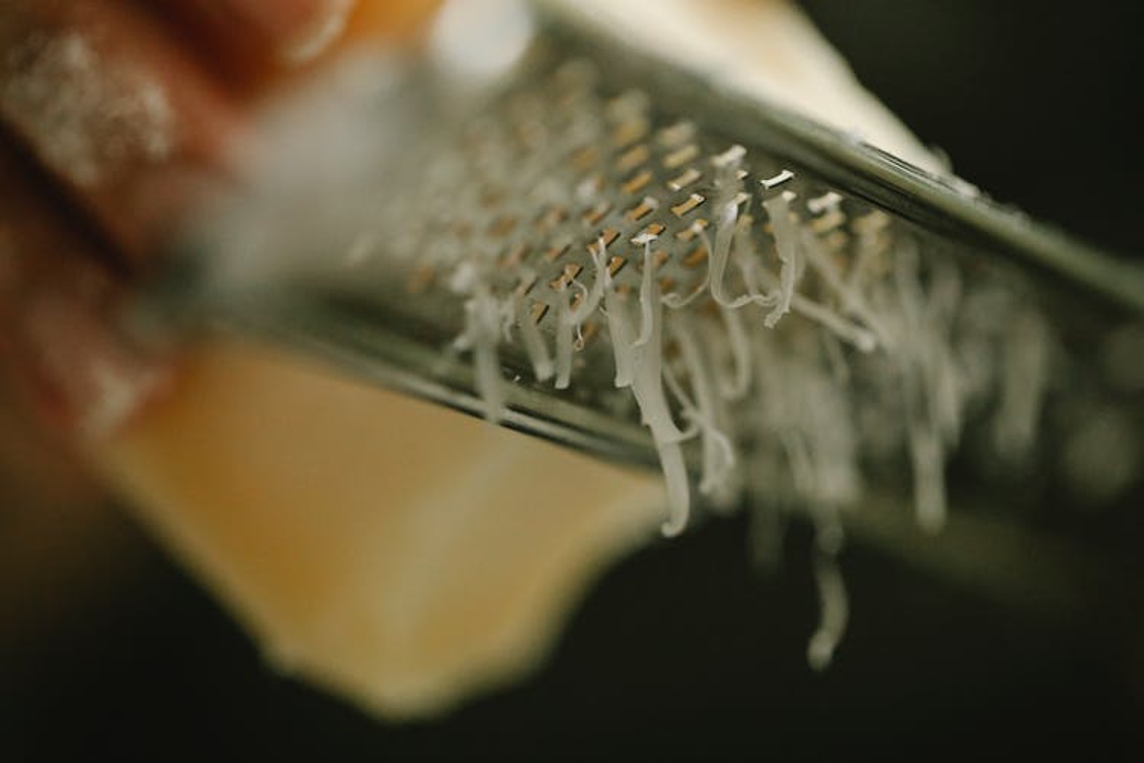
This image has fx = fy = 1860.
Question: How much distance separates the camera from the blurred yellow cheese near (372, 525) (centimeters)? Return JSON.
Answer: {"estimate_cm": 24.5}

